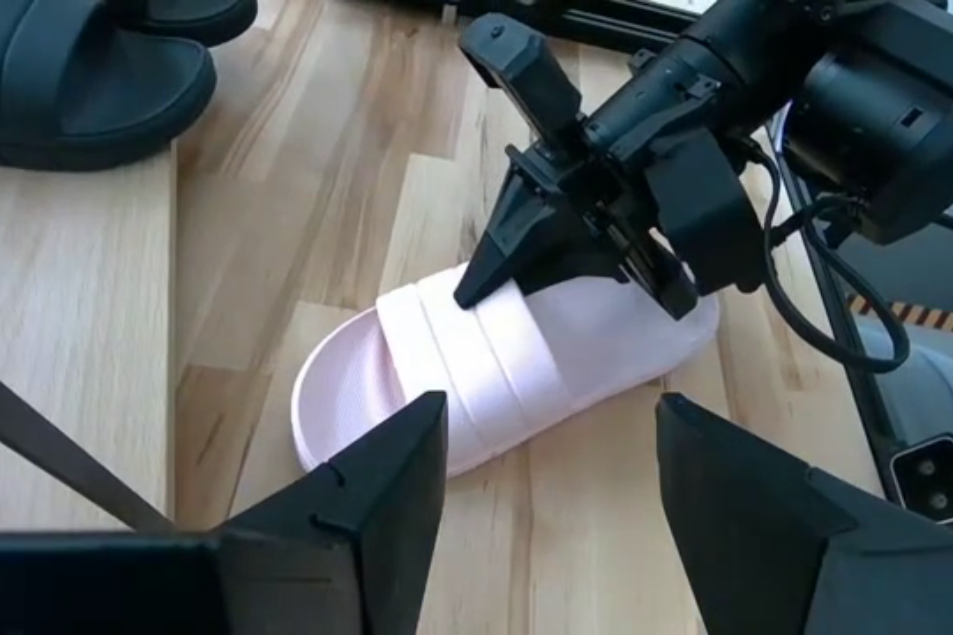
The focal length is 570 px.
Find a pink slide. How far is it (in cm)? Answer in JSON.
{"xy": [526, 358], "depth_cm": 26.7}
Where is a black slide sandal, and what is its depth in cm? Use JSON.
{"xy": [71, 94], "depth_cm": 28.8}
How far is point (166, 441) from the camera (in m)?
0.237
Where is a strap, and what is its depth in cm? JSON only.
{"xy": [7, 37], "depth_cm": 27.8}
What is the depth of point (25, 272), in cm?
26.1
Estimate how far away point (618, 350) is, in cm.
31.0
